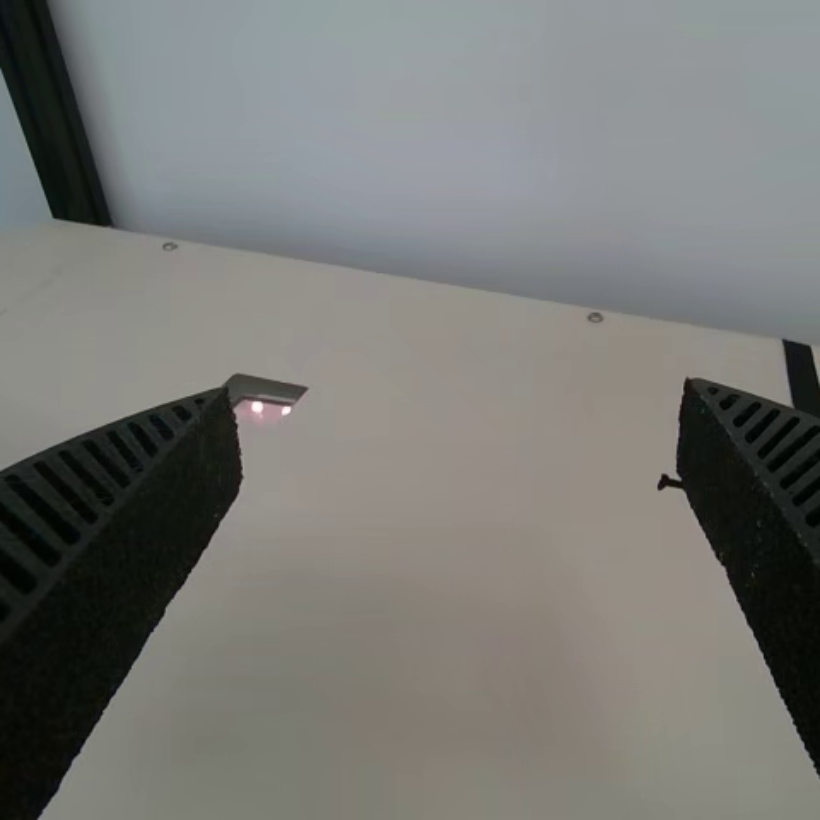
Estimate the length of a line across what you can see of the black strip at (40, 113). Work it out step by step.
Actual size: about 6.1 cm
Edges: (19, 121), (76, 102)
Size in pixels = sqrt((76 - 19)^2 + (121 - 102)^2) = 60 px
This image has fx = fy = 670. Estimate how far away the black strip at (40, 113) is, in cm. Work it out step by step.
Distance from the camera = focal length * actual size / size in pixels = 670 * 6.1 / 60 = 68.1 cm
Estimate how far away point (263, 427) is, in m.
0.467
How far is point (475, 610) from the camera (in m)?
0.356
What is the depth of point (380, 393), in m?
0.505
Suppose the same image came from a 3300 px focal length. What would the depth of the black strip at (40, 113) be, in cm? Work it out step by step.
Distance from the camera = focal length * actual size / size in pixels = 3300 * 6.1 / 60 = 335.5 cm
